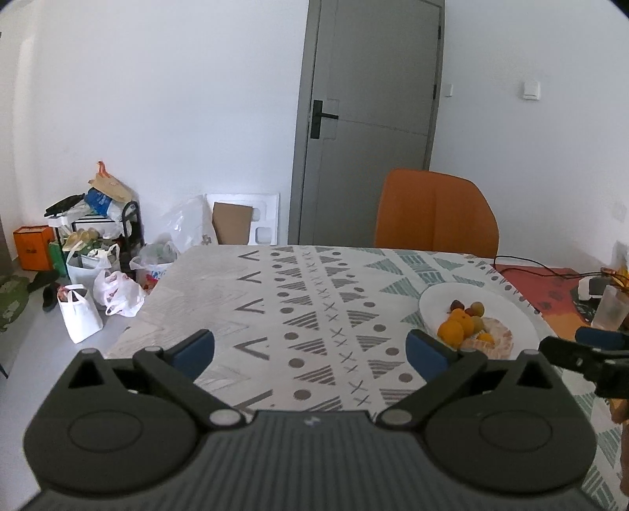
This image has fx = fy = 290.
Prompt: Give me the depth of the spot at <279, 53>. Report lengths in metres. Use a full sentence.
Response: Relative to the camera, the spot at <279, 53> sits at a depth of 1.35 m.

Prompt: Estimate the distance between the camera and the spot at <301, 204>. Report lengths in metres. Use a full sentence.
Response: The spot at <301, 204> lies at roughly 1.77 m from the camera.

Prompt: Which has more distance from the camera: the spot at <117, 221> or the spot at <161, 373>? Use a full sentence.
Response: In terms of distance to the camera, between the spot at <161, 373> and the spot at <117, 221> the larger belongs to the spot at <117, 221>.

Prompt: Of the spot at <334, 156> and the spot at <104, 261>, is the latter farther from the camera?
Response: No

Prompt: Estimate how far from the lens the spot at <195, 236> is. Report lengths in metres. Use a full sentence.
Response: In camera coordinates, the spot at <195, 236> has a depth of 1.55 m.

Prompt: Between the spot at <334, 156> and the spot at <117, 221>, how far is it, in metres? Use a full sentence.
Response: The straight-line distance between the spot at <117, 221> and the spot at <334, 156> is 1.36 m.

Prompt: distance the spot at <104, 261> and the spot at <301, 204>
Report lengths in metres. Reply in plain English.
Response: Straight-line distance, the spot at <104, 261> to the spot at <301, 204>: 1.21 m.

